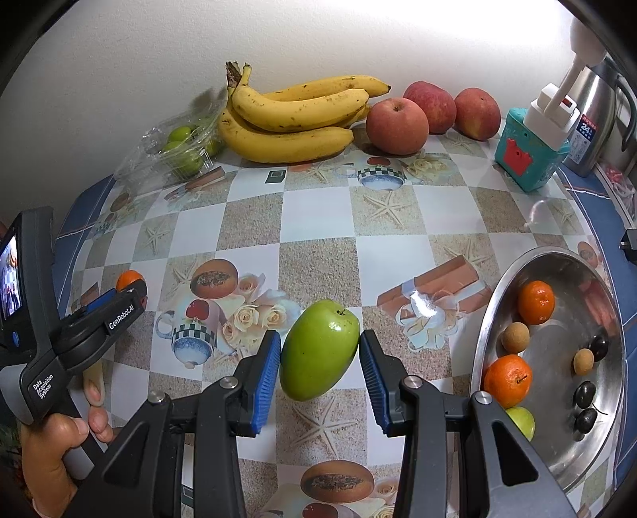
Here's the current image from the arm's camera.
<question>Depth estimate for the point at <279, 259>, please. Use a full sentence.</question>
<answer>The image puts the point at <279, 259> at a depth of 0.210 m.</answer>
<question>Which of the green oval fruit at <319, 351> and the steel bowl at <490, 319> is at the front, depth-wise? Use a full sentence.</question>
<answer>When the green oval fruit at <319, 351> and the steel bowl at <490, 319> are compared by distance to the camera, the closer is the green oval fruit.</answer>
<question>Camera-to-point at <511, 166> range? Use a full sentence.</question>
<answer>The point at <511, 166> sits 0.211 m from the camera.</answer>
<question>How far from the steel bowl at <490, 319> is the green oval fruit at <319, 351>? Use a full sentence.</question>
<answer>Taking depth into account, the green oval fruit at <319, 351> and the steel bowl at <490, 319> are 0.119 m apart.</answer>
